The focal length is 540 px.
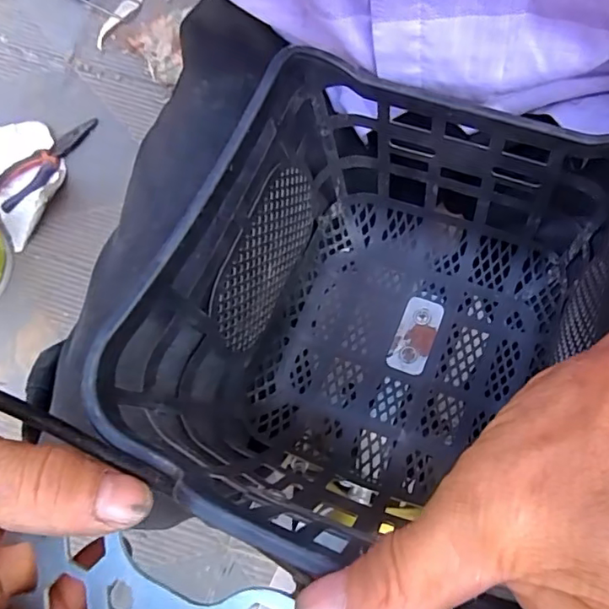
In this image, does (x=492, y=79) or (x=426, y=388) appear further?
(x=426, y=388)

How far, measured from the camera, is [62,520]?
15.7 cm

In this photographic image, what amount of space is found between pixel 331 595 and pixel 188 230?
0.489ft

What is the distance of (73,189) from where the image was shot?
0.850 metres

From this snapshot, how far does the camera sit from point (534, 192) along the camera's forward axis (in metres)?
0.275

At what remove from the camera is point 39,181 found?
33.41 inches

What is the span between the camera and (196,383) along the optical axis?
10.12 inches

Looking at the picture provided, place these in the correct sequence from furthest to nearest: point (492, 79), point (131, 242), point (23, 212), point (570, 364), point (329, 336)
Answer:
point (23, 212)
point (329, 336)
point (131, 242)
point (492, 79)
point (570, 364)

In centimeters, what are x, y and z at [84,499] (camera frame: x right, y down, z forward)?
(-6.1, 5.5, 16.0)

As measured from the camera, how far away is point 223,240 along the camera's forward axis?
0.811 feet

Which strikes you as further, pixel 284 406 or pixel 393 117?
pixel 284 406

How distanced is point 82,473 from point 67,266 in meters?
0.720

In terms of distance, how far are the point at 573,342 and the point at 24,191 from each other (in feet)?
2.693

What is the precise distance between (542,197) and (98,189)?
0.720 meters

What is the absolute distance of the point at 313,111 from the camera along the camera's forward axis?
0.286 m

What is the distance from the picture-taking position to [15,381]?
2.580 ft

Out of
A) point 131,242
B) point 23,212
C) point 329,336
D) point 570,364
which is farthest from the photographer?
point 23,212

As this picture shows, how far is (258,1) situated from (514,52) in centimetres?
12.4

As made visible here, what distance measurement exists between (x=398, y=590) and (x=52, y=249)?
820mm

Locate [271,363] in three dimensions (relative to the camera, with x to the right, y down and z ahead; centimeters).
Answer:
(-1.8, 3.6, 32.3)

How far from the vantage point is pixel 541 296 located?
308 millimetres

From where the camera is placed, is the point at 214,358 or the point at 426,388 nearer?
the point at 214,358

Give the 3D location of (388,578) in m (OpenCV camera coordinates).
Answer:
(0.020, 0.064, 0.121)
